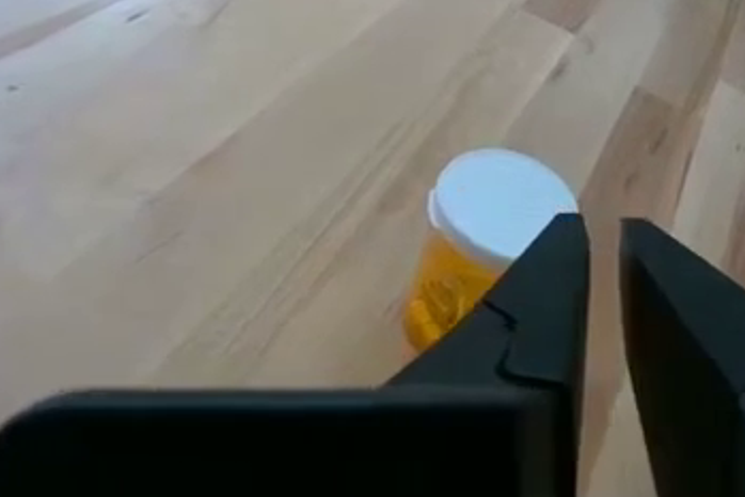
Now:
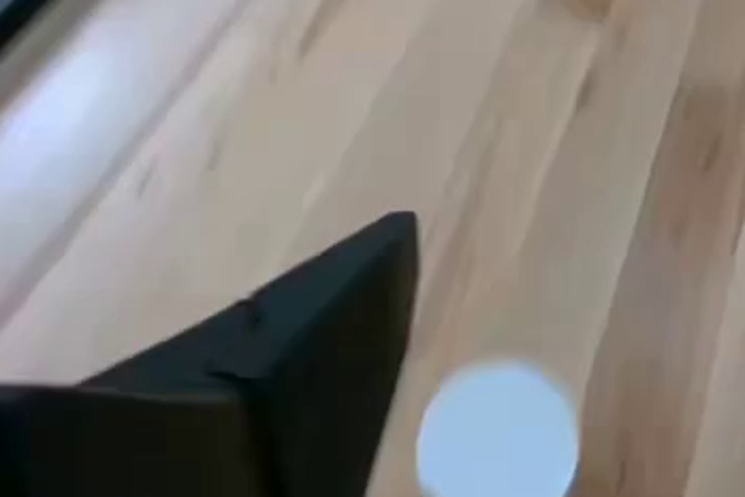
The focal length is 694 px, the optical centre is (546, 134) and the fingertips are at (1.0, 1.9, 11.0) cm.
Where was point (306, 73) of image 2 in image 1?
out of view
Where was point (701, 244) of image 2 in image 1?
[648, 197]
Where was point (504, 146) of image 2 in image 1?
[482, 88]
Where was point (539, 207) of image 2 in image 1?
[510, 136]
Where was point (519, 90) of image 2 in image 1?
[501, 55]
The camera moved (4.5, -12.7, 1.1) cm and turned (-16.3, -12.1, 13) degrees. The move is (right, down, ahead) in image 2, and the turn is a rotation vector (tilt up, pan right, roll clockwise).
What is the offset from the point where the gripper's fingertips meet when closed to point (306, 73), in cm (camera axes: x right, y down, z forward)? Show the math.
In image 1: out of view, so can't triangulate
Depth by eye ≈ 33.9 cm
Right of the camera = (x − centre x) × depth / focal length = (306 − 546) × 33.9 / 694 = -11.7 cm
Down from the camera = (y − centre y) × depth / focal length = (73 − 134) × 33.9 / 694 = -3.0 cm
Offset = (right, down, depth) − fingertips = (-11.7, -3.0, 33.9) − (1.0, 1.9, 11.0) = (-12.7, -4.9, 22.9) cm
If I closed now, would that point be between the fingertips? no
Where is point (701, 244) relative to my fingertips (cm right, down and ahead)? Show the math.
In image 1: (648, 197)
Lens distortion: small
Without the rotation = (648, 197) rotated by (16.3, 12.1, -13) degrees = (798, -48)
Disparity in y = -48 − 244 = -292 px
Pixels from centre = -48 − 134 = -182 px
Depth = (focal length × move down − pixels from centre × move ahead) / disparity = (694 × (-12.7) − (-182) × 1.1) / (-292) = (-8813.8 − (-200.2)) / (-292) = -8613.6 / (-292) = 29.5 cm
Right of the camera = (x − centre x) × depth / focal length = (701 − 546) × 29.5 / 694 = 6.6 cm
Down from the camera = (y − centre y) × depth / focal length = (244 − 134) × 29.5 / 694 = 4.7 cm
Offset = (right, down, depth) − fingertips = (6.6, 4.7, 29.5) − (1.0, 1.9, 11.0) = (5.6, 2.8, 18.5) cm
If I closed now, would that point be between the fingertips? no
